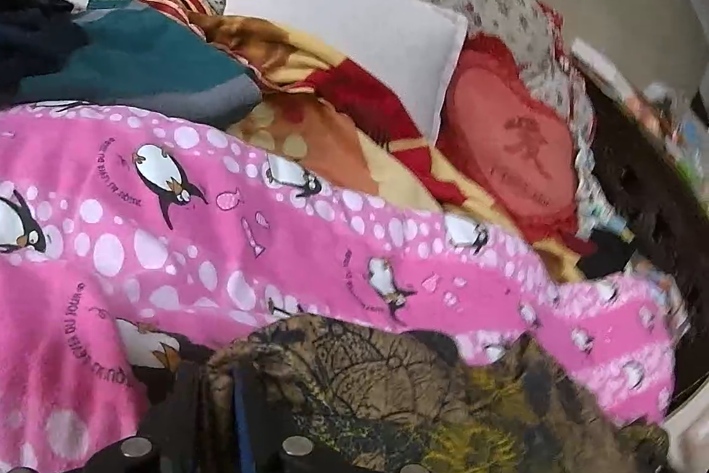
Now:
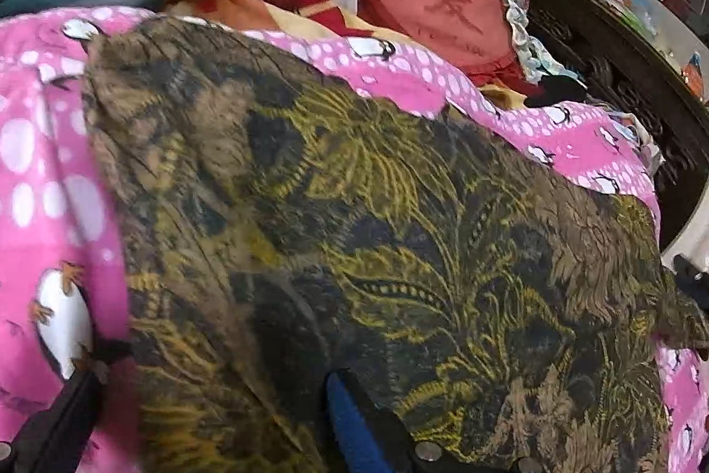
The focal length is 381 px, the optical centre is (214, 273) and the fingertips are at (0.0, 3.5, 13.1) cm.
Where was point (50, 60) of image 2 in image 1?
[119, 228]
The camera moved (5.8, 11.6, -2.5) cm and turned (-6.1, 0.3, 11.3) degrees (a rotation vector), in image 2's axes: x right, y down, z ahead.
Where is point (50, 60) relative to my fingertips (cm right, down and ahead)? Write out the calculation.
In image 1: (119, 228)
Lens distortion: too large to triangulate
Estimated depth ≈ 22.2 cm
Right of the camera ≈ -11.6 cm
Down from the camera ≈ -15.1 cm
From the fingertips = (right, down, depth) − fingertips = (-11.6, -15.1, 22.2) − (0.0, 3.5, 13.1) = (-11.6, -18.6, 9.1) cm
Would closing now pinch that exact spot? no
